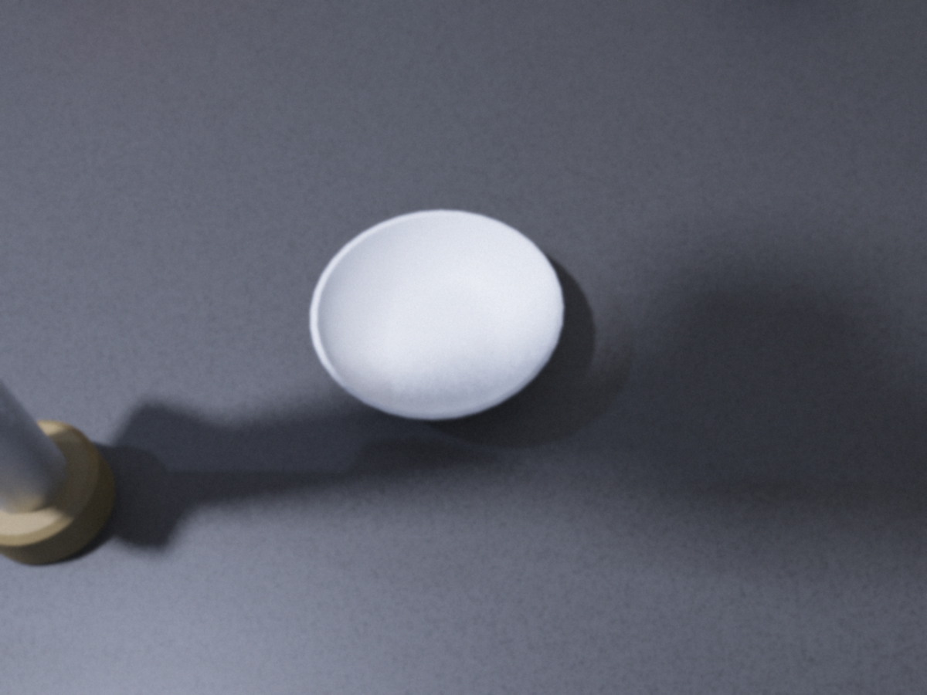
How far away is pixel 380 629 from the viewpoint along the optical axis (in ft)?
1.719

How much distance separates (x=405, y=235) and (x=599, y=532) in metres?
0.217

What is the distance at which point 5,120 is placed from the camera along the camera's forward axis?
73.8 centimetres

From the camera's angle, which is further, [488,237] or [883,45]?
[883,45]

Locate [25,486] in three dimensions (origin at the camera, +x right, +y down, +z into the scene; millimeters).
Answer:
(-220, 70, 511)

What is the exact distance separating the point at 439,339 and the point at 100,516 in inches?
8.48

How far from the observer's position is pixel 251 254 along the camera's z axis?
0.661m

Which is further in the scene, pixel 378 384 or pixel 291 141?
pixel 291 141

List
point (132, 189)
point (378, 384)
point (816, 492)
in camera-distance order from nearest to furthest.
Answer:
point (816, 492), point (378, 384), point (132, 189)

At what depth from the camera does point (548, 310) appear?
0.595 metres

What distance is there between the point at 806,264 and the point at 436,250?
231 millimetres

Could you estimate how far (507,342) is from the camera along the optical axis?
60.9cm

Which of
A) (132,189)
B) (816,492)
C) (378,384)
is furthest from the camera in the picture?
(132,189)

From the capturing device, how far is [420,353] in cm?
60.9

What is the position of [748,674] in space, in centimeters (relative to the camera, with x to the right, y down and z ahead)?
(14.1, 16.2, 50.4)

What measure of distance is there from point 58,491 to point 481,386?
0.236 m

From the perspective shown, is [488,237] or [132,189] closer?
[488,237]

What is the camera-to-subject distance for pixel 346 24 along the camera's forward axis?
2.554ft

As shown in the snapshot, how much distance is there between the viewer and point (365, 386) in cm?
58.2

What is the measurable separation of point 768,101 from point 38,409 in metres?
0.523

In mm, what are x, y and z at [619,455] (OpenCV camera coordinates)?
(88, 61, 571)

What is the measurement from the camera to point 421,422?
589 mm

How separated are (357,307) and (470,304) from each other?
0.070 m
